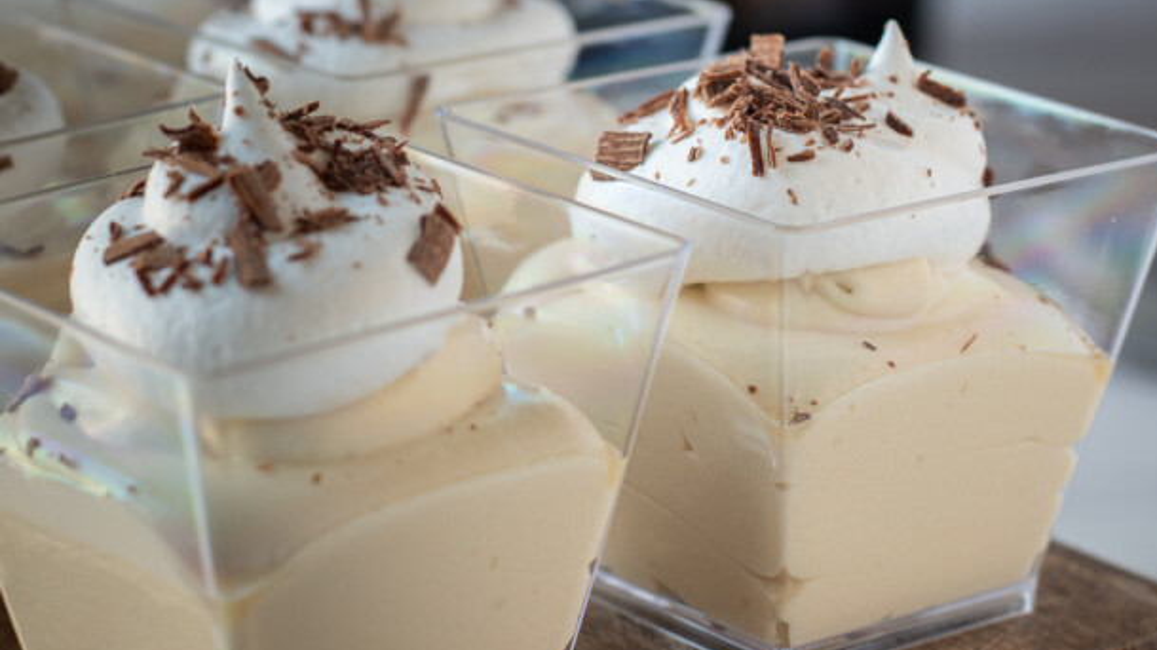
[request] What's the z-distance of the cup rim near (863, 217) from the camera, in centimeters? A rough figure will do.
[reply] That's 34 centimetres.
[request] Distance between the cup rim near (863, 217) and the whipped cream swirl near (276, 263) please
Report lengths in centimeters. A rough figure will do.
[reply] Approximately 5 centimetres.
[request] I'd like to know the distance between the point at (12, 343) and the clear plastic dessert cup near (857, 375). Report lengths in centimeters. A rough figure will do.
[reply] About 7 centimetres.
